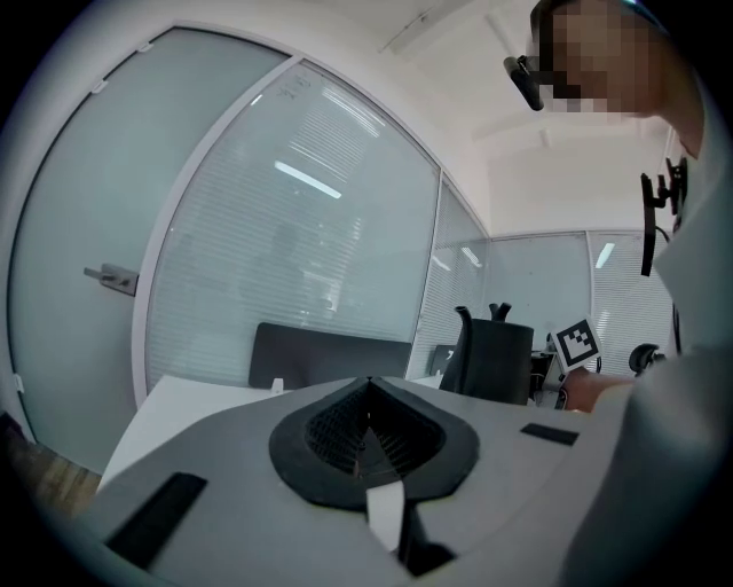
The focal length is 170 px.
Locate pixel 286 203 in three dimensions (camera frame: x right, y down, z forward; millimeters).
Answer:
(-304, -336, 574)

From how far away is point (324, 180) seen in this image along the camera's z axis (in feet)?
2.140

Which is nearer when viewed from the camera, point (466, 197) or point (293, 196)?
point (293, 196)

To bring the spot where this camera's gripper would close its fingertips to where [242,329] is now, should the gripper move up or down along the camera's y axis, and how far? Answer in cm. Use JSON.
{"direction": "down", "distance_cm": 7.3}

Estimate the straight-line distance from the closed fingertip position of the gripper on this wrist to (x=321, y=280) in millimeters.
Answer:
610

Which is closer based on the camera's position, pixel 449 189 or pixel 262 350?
pixel 262 350

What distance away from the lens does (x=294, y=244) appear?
0.607 metres

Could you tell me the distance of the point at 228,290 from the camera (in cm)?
48.0

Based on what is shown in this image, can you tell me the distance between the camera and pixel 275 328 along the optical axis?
0.545 meters

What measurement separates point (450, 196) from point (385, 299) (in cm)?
116.0

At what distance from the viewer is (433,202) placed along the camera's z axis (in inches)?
44.38

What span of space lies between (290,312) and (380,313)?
443 mm

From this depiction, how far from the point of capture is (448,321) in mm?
1302

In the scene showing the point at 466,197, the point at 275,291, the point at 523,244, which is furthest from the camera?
the point at 523,244

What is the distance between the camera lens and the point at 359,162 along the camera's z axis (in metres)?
0.746

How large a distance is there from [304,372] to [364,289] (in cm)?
44.2

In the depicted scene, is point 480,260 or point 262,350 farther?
point 480,260

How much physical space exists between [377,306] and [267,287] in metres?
0.510

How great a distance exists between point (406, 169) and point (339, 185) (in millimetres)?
543

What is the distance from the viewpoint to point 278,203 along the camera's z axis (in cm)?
55.7

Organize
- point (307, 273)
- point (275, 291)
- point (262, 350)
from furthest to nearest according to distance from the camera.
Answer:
point (307, 273) → point (275, 291) → point (262, 350)

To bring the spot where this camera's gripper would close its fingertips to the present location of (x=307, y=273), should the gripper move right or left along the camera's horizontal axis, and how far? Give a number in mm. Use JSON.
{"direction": "left", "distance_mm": 240}

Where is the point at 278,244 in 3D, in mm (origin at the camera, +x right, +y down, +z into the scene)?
(-320, -174, 572)

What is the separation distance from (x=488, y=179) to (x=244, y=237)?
3.080 metres

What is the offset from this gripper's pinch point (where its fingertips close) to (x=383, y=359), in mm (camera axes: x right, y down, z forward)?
(71, 289, 741)

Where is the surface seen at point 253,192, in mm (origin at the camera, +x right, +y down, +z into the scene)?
(-405, -358, 498)

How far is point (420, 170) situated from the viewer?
1.041 m
